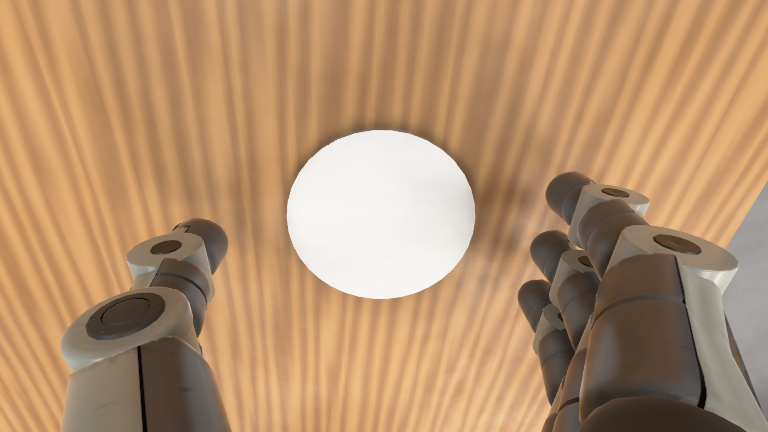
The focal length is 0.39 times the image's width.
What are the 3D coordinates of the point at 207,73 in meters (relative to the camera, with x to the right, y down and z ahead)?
(-0.083, -0.067, 0.149)

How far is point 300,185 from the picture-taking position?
0.550 ft

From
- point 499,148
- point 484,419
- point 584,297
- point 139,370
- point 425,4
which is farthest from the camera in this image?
point 484,419

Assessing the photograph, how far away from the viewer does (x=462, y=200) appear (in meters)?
0.17

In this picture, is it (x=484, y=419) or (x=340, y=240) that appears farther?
(x=484, y=419)

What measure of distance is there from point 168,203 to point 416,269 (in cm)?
14.6

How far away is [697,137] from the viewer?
165mm

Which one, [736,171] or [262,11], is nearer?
[262,11]

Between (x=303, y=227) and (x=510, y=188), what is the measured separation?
4.62 inches

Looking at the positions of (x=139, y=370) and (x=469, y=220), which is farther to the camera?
(x=469, y=220)

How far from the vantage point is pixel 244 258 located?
0.19m

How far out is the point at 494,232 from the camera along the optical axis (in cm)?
18.8

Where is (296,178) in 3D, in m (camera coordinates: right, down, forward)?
(-0.046, -0.020, 0.167)

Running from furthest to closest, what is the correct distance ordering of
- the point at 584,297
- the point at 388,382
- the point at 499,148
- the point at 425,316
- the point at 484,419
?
the point at 484,419
the point at 388,382
the point at 425,316
the point at 499,148
the point at 584,297

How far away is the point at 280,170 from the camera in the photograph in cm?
17.0

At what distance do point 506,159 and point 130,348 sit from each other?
16.9 centimetres

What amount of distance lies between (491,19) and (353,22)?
0.06 metres

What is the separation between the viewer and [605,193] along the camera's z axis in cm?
11.7

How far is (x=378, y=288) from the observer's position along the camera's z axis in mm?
197

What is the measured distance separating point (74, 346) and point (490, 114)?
0.571ft

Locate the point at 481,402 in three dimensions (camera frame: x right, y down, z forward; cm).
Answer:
(7.9, 15.1, 25.7)

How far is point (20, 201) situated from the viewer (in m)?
0.18

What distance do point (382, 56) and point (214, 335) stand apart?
210 millimetres
